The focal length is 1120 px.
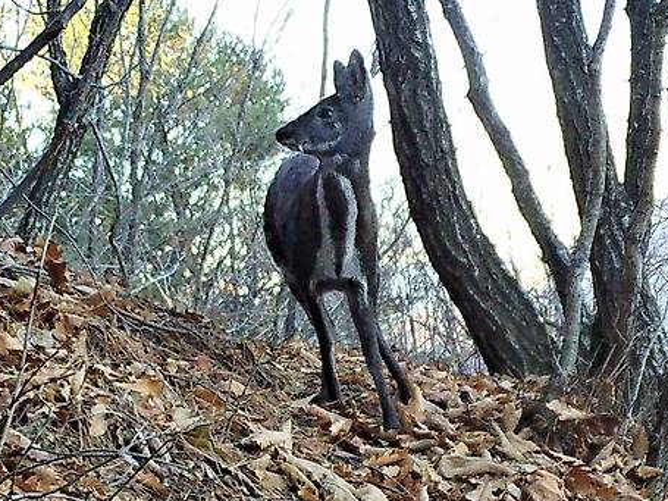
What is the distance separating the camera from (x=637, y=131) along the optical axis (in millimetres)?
5266

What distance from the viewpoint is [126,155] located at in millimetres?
7993

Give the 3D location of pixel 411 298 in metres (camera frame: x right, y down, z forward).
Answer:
(0.74, 0.46, 10.77)

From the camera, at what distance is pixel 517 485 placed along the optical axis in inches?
157

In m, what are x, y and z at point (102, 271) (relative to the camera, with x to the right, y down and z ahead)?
(-1.44, 0.13, 6.93)

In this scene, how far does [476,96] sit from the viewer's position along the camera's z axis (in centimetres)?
686

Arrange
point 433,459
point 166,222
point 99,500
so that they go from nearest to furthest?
1. point 99,500
2. point 433,459
3. point 166,222

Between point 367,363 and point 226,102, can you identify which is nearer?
point 367,363

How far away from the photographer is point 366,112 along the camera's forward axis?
4.39m

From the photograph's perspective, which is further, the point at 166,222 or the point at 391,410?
the point at 166,222

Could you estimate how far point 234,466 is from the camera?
346cm

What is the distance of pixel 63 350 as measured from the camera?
145 inches

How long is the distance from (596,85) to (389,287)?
21.2 ft

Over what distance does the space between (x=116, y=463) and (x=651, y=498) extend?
6.80 feet

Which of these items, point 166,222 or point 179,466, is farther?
point 166,222

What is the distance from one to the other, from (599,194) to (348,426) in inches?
55.0

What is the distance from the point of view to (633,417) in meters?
4.94

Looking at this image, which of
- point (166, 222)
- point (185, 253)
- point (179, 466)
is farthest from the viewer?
point (166, 222)

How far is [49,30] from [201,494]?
4.73 feet

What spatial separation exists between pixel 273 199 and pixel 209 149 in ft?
18.7

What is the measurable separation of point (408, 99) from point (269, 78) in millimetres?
6541

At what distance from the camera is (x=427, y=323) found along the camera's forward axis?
415 inches

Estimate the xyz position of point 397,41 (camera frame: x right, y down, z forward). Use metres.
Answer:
(0.35, -1.16, 6.27)
